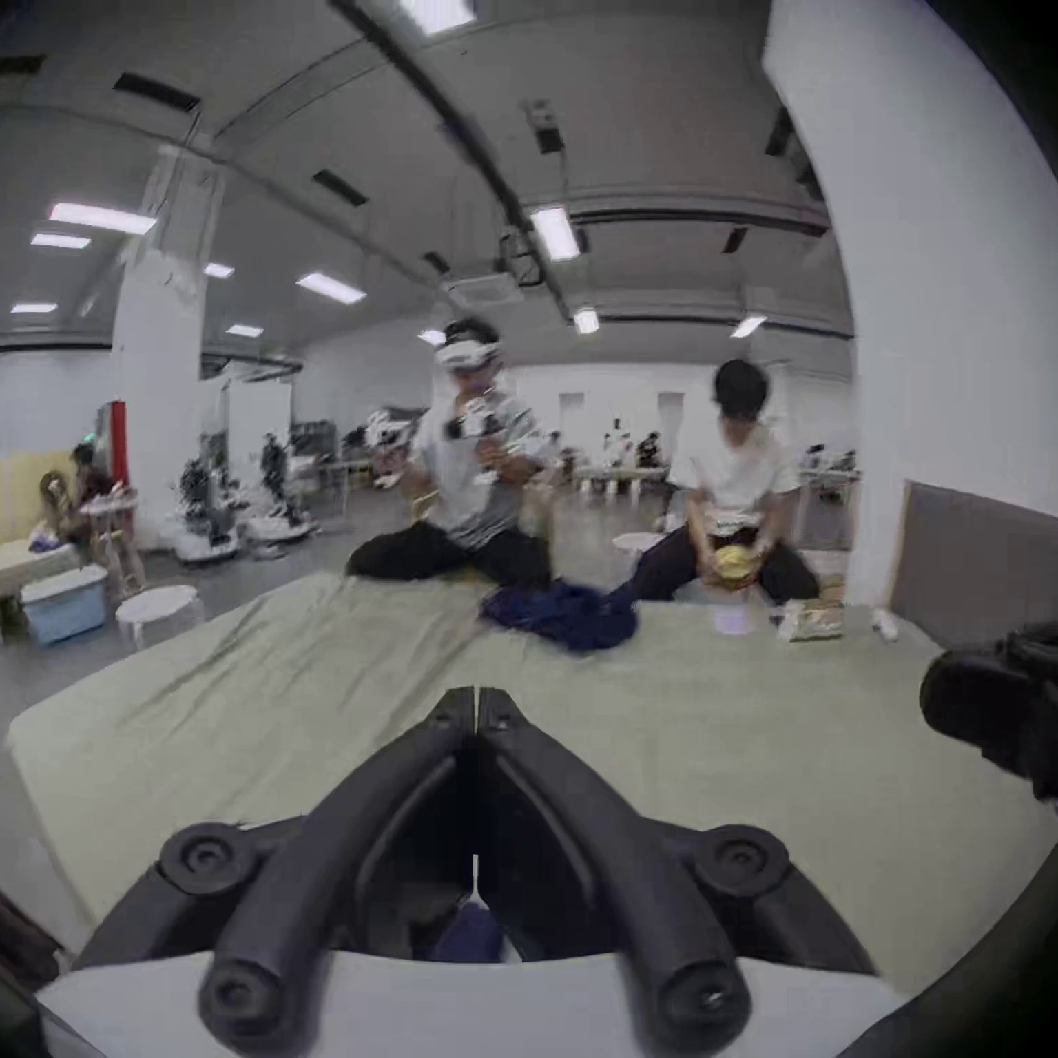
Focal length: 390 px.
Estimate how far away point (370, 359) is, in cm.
1010.2
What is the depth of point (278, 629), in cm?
87.5
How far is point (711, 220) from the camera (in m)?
3.065
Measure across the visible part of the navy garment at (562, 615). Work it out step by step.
Physical size ≈ 36.8 cm
Edges: (481, 609), (637, 621)
Size in the image = √((637 - 481)² + (621 - 609)²) = 156 px
